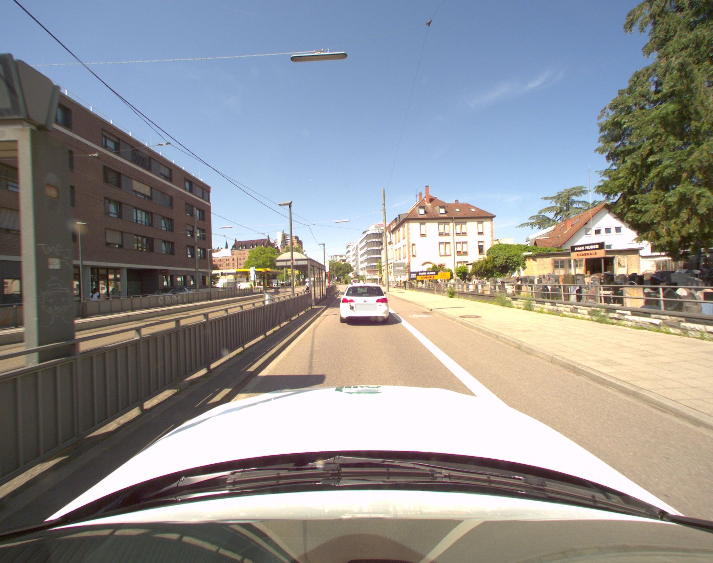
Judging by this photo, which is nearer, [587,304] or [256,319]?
[256,319]

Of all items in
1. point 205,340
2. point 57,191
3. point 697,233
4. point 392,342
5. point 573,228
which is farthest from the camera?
point 573,228

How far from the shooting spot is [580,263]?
33875 mm

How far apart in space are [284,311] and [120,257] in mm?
27864

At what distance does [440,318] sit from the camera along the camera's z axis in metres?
11.1

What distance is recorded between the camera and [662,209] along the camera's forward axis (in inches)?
324

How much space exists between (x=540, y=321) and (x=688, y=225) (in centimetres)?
457

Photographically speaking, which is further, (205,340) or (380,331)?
(380,331)

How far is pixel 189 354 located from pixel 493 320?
8.77 metres

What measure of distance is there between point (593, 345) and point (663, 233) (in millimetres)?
5468

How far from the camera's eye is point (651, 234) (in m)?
8.42

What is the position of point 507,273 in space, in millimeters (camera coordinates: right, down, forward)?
(17787, -887, 33473)

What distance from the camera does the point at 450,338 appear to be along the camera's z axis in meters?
7.34

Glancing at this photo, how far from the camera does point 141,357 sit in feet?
10.6

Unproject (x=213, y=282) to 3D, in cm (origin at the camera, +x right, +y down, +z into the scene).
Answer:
(-2327, 14, 4579)

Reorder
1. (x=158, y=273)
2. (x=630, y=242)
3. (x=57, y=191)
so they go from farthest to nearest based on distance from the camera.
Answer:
(x=158, y=273), (x=630, y=242), (x=57, y=191)

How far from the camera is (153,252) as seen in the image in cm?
3217

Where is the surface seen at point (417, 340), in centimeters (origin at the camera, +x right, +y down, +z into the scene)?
(150, 146, 709)

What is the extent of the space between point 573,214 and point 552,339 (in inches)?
3548

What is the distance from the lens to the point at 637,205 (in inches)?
357

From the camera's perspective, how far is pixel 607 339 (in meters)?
5.99

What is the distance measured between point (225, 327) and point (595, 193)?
43.1ft

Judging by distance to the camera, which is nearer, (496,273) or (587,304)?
(587,304)
